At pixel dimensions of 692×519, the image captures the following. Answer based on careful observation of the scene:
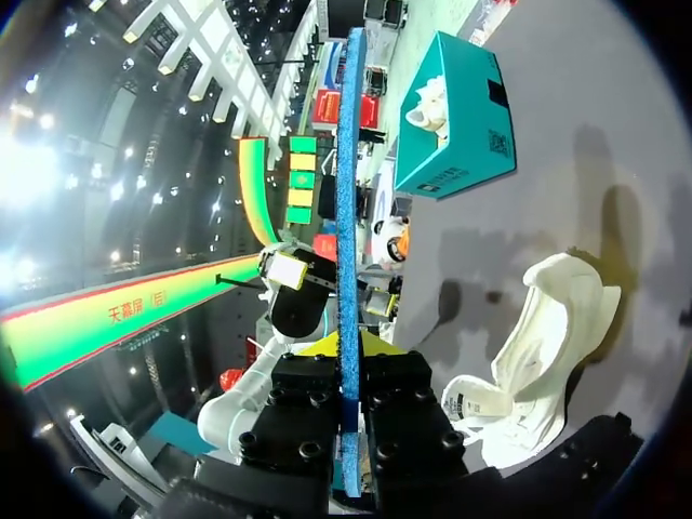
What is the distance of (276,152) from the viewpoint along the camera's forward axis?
765.2 cm

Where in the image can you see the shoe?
(541, 346)

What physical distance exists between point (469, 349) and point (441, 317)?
16.0 centimetres

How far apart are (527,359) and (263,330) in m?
5.442

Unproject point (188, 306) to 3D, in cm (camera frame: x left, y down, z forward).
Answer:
(459.5, 163.8, 527.7)

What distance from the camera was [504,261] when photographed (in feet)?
1.081

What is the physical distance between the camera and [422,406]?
0.063m

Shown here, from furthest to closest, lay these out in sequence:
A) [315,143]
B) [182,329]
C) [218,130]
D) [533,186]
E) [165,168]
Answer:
[315,143] → [218,130] → [182,329] → [165,168] → [533,186]

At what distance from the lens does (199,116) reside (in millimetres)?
4679

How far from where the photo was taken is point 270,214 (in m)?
7.937

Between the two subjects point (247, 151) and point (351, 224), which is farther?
point (247, 151)

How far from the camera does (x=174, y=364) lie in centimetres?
473.6

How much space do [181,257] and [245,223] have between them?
2.953 meters

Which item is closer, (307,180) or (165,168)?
(165,168)

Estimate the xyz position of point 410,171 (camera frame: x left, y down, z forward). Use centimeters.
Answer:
(-18.6, -23.5, 64.6)

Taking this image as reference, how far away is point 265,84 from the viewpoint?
652.8 cm

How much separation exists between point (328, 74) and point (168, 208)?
6868 mm

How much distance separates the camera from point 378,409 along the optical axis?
2.52 inches
